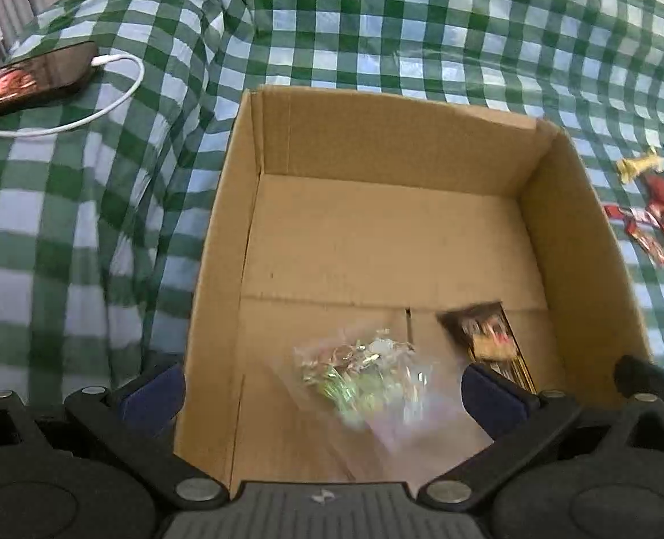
Which is at less depth: the spot at pixel (26,526) or the spot at pixel (134,192)?
=> the spot at pixel (26,526)
Nearer to camera: the spot at pixel (467,322), or the spot at pixel (657,95)?
=> the spot at pixel (467,322)
How far into the scene is the spot at pixel (565,56), counting from the camera?
=> 53.2 centimeters
Which of these two is further from the camera: the spot at pixel (601,31), the spot at pixel (441,483)?
=> the spot at pixel (601,31)
Could you tell me how far apart the spot at pixel (26,526) and the spot at pixel (134,192) really are?
=> 31.3 centimeters
